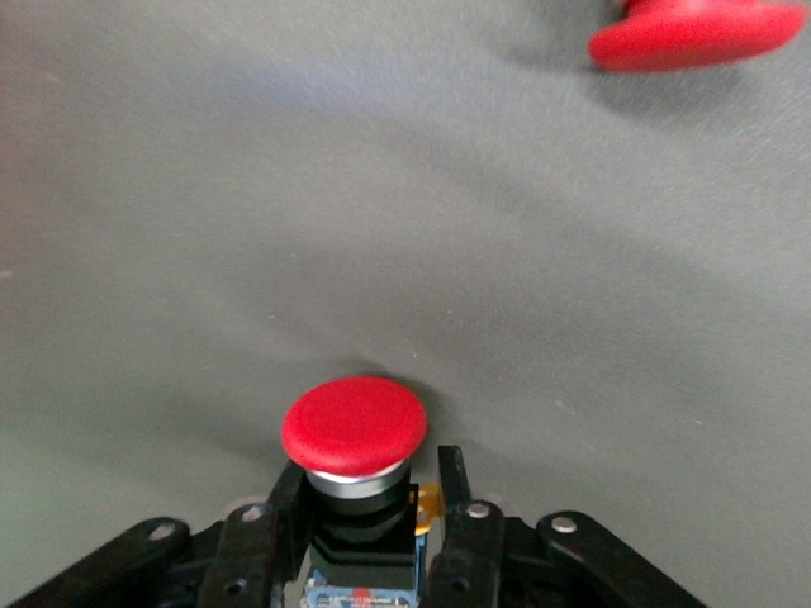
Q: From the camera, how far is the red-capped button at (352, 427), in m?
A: Roughly 0.13 m from the viewpoint.
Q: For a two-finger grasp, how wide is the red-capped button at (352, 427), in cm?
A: Something like 4 cm.
